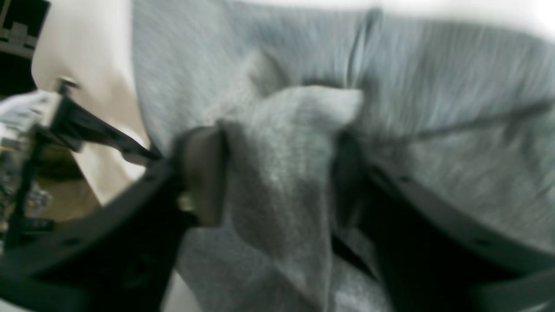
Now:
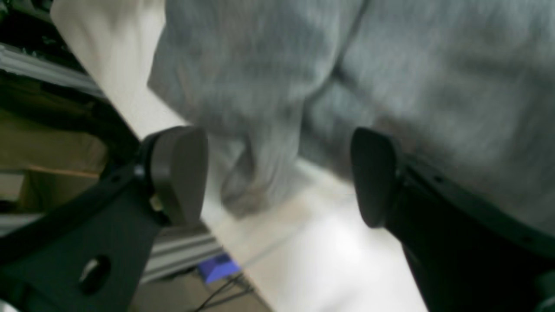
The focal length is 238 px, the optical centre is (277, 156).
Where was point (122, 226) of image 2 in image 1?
on the gripper
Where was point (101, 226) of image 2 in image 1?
on the gripper
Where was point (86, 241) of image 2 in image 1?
on the gripper
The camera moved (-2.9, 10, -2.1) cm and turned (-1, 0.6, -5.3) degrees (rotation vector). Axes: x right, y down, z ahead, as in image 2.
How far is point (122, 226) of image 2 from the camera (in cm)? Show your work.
Match in image 1: it moves with the camera, so can't triangulate
Depth by eye ≈ 6.4 cm
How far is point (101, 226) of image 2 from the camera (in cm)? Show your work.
Match in image 1: it moves with the camera, so can't triangulate
Depth by eye ≈ 5.7 cm
